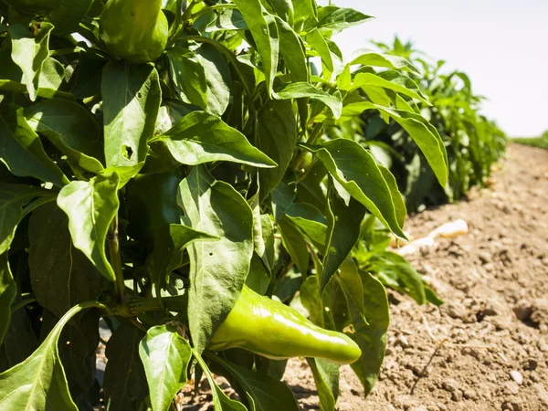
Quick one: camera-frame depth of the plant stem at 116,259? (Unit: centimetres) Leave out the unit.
70.9
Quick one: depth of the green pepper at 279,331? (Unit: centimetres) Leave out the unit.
77.5
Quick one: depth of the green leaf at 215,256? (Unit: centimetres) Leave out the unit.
69.6
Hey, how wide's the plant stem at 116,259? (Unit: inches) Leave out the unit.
0.3
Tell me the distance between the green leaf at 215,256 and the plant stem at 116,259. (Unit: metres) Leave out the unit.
0.068
